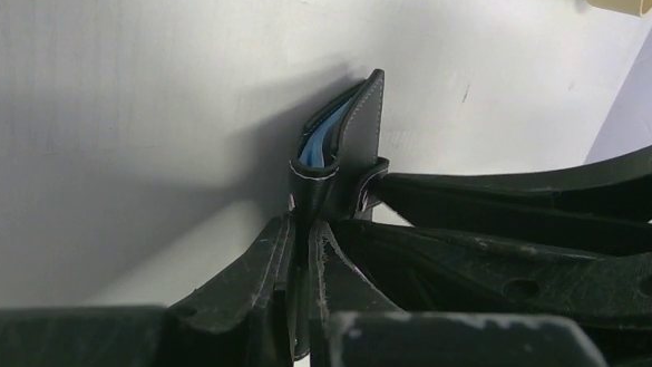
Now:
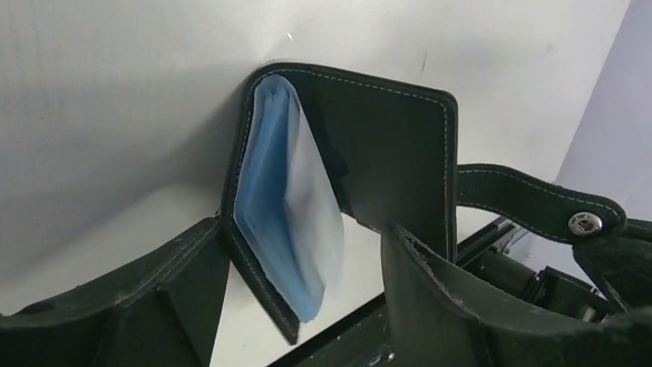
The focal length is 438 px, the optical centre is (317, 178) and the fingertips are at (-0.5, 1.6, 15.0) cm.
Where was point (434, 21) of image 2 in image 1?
[479, 53]
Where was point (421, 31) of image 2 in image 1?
[467, 63]
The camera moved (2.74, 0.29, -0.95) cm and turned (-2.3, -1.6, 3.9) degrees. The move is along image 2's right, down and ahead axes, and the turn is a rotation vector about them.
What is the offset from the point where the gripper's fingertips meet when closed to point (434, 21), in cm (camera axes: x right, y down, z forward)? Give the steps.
Match in image 1: (479, 53)
Lens distortion: small
Without the rotation = (479, 53) rotated by (2.3, 1.6, -3.9) degrees = (486, 21)
Disparity in x = 486 - 434 = 52 px
Pixels from centre = 486 - 317 = 169 px
Depth = (focal length × move right - pixels from centre × move ahead) / disparity = (438 × 2.74 - 169 × (-0.95)) / 52 = (1200.12 - (-160.55)) / 52 = 1360.67 / 52 = 26.2 cm
Right of the camera = (x - centre x) × depth / focal length = (434 - 317) × 26.2 / 438 = 7.0 cm
Down from the camera = (y - centre y) × depth / focal length = (21 - 178) × 26.2 / 438 = -9.4 cm
From the fingertips = (right, down, depth) - fingertips = (7.0, -9.4, 26.2) - (-0.5, 1.6, 15.0) = (7.5, -11.0, 11.2) cm
Would closing now pinch that exact spot? no
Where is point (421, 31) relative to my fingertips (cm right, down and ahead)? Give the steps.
Match in image 1: (467, 63)
Lens distortion: small
Without the rotation = (467, 63) rotated by (2.3, 1.6, -3.9) degrees = (474, 32)
Disparity in x = 474 - 421 = 53 px
Pixels from centre = 474 - 317 = 157 px
Depth = (focal length × move right - pixels from centre × move ahead) / disparity = (438 × 2.74 - 157 × (-0.95)) / 53 = (1200.12 - (-149.15)) / 53 = 1349.27 / 53 = 25.5 cm
Right of the camera = (x - centre x) × depth / focal length = (421 - 317) × 25.5 / 438 = 6.1 cm
Down from the camera = (y - centre y) × depth / focal length = (31 - 178) × 25.5 / 438 = -8.6 cm
From the fingertips = (right, down, depth) - fingertips = (6.1, -8.6, 25.5) - (-0.5, 1.6, 15.0) = (6.6, -10.2, 10.5) cm
Would closing now pinch that exact spot? no
